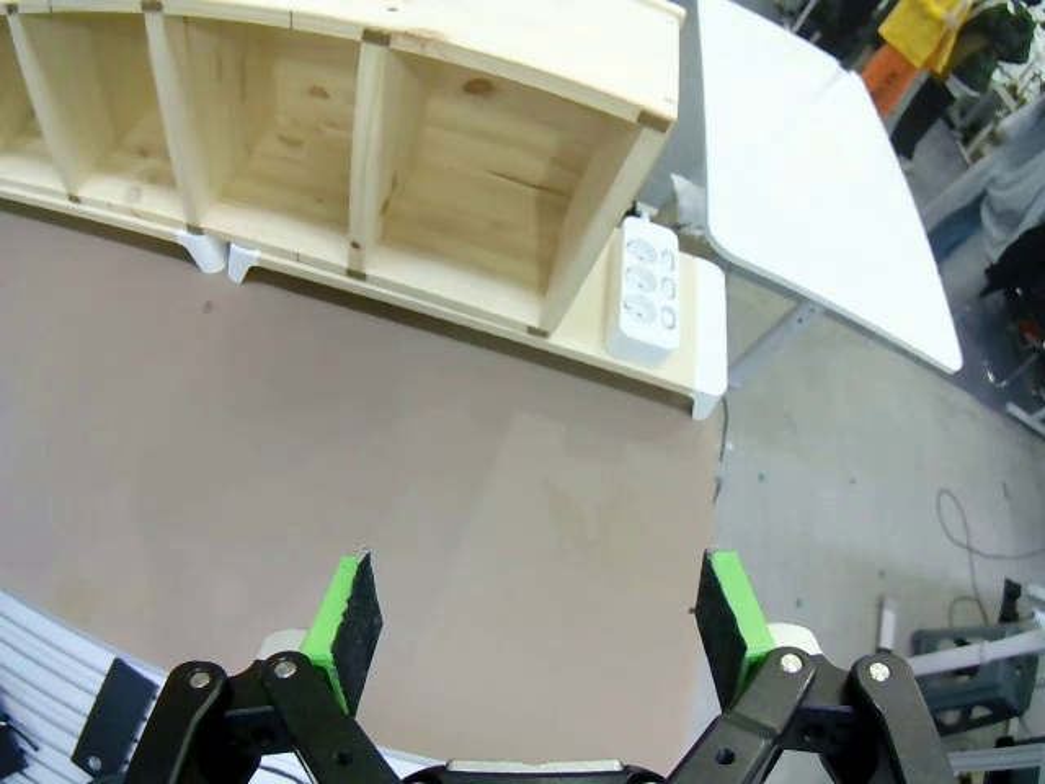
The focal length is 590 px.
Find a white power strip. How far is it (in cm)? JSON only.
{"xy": [644, 317], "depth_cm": 59.5}
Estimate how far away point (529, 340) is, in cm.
59.7
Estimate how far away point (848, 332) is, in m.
2.248
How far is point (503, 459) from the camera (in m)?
0.584
